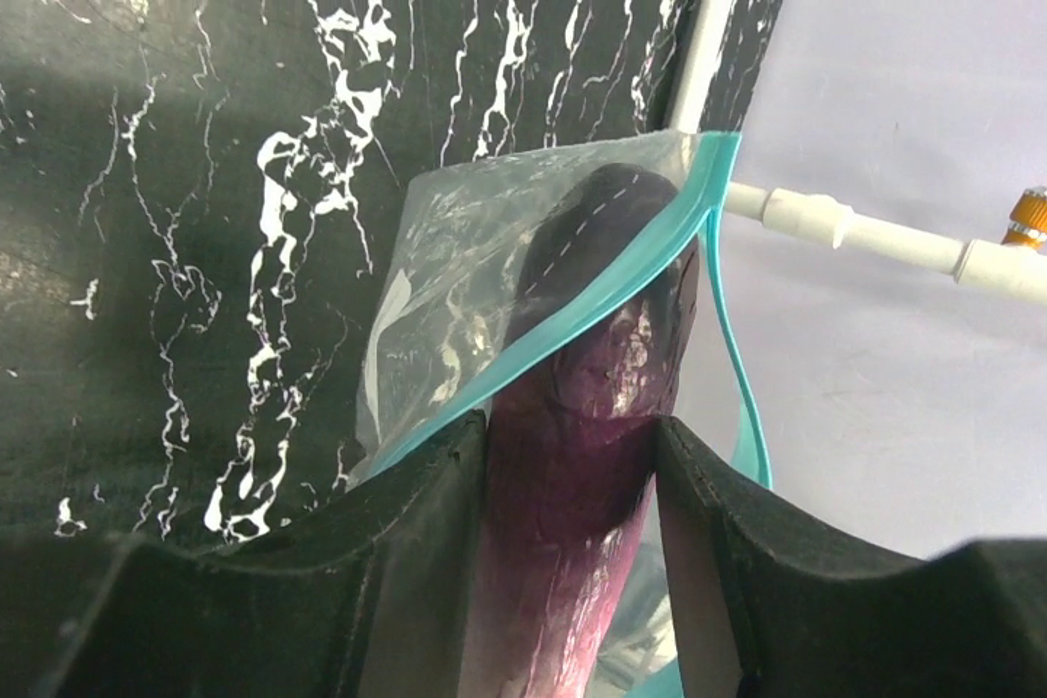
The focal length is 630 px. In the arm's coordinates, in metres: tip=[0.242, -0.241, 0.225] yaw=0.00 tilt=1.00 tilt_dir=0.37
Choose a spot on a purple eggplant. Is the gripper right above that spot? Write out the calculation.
Purple eggplant: at (591, 394)
Where the gripper would land: (567, 429)
Offset right in the image ≈ -0.004 m
Offset up in the image ≈ 0.016 m
Image right, in the arm's axes = (cos(yaw), sin(yaw)) = (cos(0.00), sin(0.00)) = (1.000, 0.000)
Image up, in the arm's axes = (-sin(yaw), cos(yaw)) = (0.000, 1.000)
Move = offset right × image right + offset up × image up = -0.004 × (1.000, 0.000) + 0.016 × (0.000, 1.000) = (-0.004, 0.016) m
Target = tip + move = (0.242, -0.241) + (-0.004, 0.016) = (0.238, -0.225) m
Length of the move = √((-0.004)² + 0.016²) = 0.016 m
Lined up (within 0.02 m)? 0.016 < 0.02, so yes
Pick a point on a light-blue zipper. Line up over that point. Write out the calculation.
Light-blue zipper: at (612, 291)
Where the gripper would land: (567, 429)
Offset right in the image ≈ 0.008 m
Offset up in the image ≈ 0.034 m
Image right, in the arm's axes = (cos(yaw), sin(yaw)) = (cos(0.00), sin(0.00)) = (1.000, 0.000)
Image up, in the arm's axes = (-sin(yaw), cos(yaw)) = (0.000, 1.000)
Move = offset right × image right + offset up × image up = 0.008 × (1.000, 0.000) + 0.034 × (0.000, 1.000) = (0.008, 0.034) m
Target = tip + move = (0.242, -0.241) + (0.008, 0.034) = (0.250, -0.207) m
Length of the move = √(0.008² + 0.034²) = 0.035 m
Lined up already (within 0.02 m)? 0.035 ≥ 0.02, so no
